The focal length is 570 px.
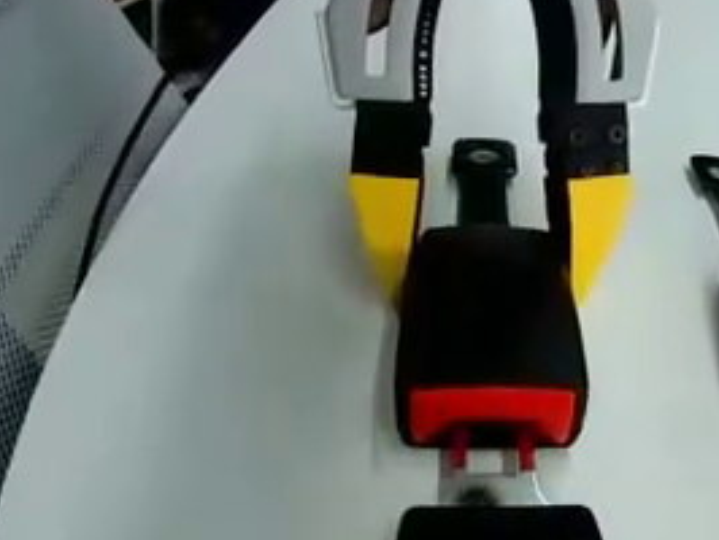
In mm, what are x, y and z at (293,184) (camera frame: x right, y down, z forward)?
(-31, -40, 265)

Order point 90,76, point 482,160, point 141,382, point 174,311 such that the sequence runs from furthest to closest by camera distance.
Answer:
point 90,76
point 482,160
point 174,311
point 141,382

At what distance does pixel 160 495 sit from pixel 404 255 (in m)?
0.104

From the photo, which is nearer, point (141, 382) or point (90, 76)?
point (141, 382)

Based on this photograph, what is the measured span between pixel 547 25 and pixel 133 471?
0.190m

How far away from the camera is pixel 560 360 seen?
13.7cm

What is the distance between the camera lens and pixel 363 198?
17.3 centimetres

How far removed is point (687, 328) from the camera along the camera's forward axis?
17.5 centimetres

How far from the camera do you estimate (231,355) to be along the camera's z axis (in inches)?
7.60

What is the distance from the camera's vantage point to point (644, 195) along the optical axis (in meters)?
0.231

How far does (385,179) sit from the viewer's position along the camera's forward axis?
6.69 inches

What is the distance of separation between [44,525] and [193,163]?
0.644ft

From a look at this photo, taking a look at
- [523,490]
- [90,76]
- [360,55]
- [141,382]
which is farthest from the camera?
[90,76]

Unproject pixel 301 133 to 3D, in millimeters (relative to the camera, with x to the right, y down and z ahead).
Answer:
(-33, -73, 302)

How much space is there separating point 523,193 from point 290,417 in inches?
5.37

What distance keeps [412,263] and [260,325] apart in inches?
2.41

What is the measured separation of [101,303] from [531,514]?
189 mm

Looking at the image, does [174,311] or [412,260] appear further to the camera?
[174,311]

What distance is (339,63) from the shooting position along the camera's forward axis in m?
0.160

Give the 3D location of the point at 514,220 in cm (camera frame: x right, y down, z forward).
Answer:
(6.1, -2.1, 22.4)

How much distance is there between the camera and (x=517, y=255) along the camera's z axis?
169 millimetres

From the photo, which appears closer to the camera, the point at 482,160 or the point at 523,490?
the point at 523,490

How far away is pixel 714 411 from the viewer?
15.0cm
